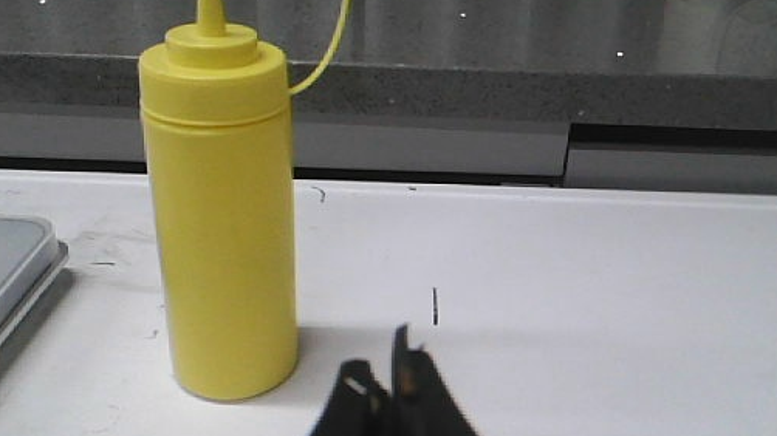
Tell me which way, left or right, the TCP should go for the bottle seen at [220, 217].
Left.
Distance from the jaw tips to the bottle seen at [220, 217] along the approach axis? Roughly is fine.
20 cm.
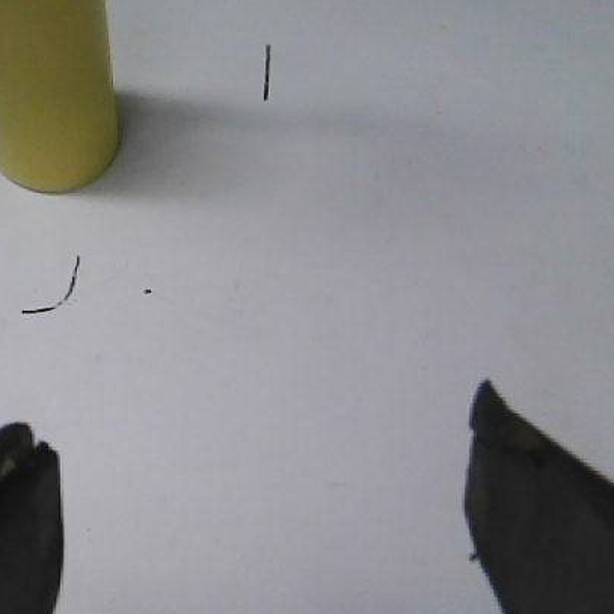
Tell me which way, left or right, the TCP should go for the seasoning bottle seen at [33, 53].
Left.
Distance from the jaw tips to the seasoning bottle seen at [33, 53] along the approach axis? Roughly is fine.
19 cm.
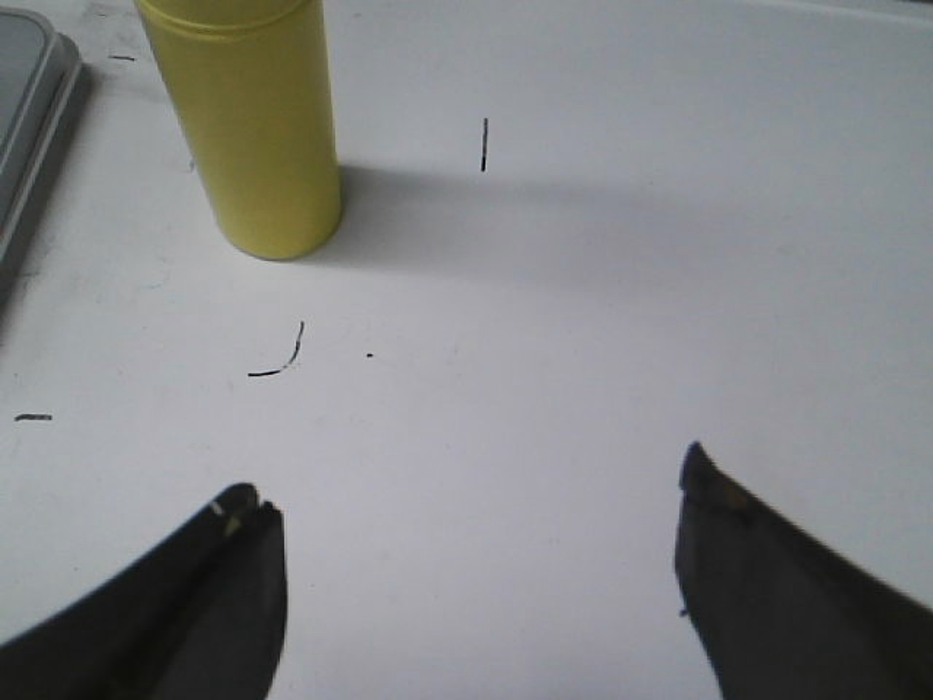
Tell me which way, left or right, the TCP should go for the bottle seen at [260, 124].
Left.
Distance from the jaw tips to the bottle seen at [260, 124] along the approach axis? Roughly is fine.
19 cm.
